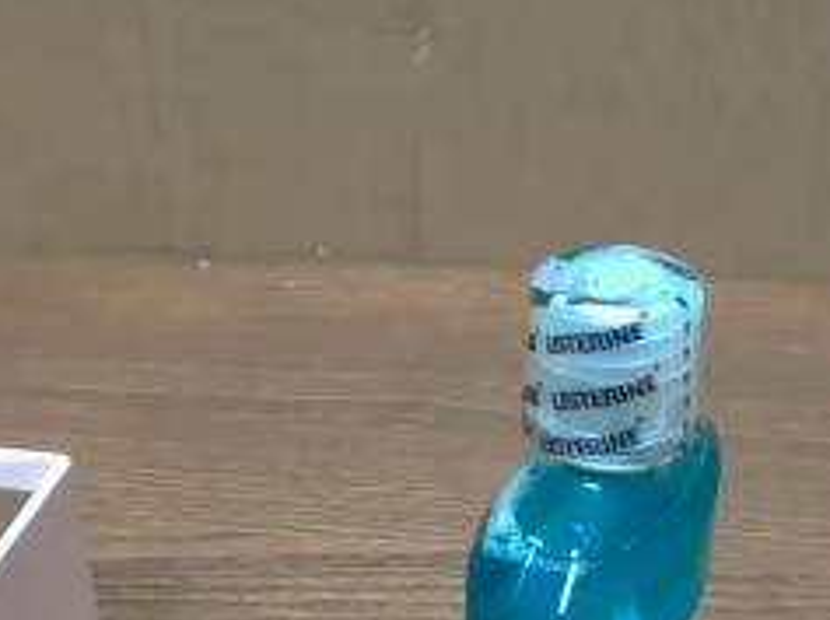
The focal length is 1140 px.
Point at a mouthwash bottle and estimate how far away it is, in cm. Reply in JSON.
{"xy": [586, 572], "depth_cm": 19.7}
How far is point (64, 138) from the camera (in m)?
0.640
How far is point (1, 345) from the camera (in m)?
0.563
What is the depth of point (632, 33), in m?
0.565
